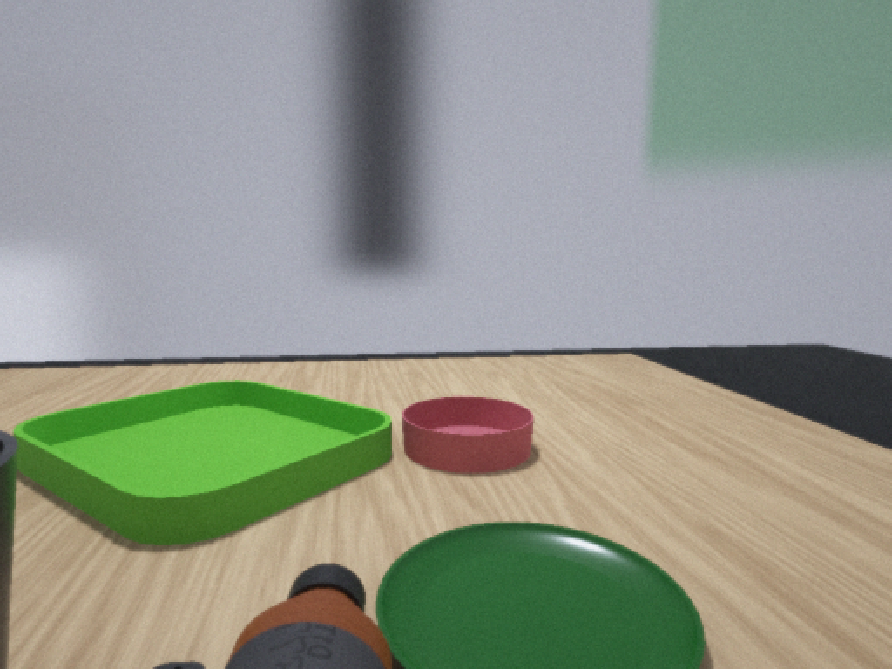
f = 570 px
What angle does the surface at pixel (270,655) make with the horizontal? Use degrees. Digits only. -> 14
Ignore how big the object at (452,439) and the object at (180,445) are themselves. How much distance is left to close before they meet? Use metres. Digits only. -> 0.009
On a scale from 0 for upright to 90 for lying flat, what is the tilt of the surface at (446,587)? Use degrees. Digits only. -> 90
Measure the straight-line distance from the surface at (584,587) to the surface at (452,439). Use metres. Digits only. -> 0.161
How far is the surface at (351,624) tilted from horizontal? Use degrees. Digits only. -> 32
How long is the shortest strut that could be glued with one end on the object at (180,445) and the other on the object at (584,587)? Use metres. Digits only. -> 0.106
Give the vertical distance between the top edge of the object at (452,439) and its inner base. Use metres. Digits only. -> 0.027
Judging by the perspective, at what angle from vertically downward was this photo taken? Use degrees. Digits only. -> 81
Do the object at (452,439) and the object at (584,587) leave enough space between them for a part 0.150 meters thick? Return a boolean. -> False
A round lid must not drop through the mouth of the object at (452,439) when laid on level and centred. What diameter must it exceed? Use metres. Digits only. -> 0.105
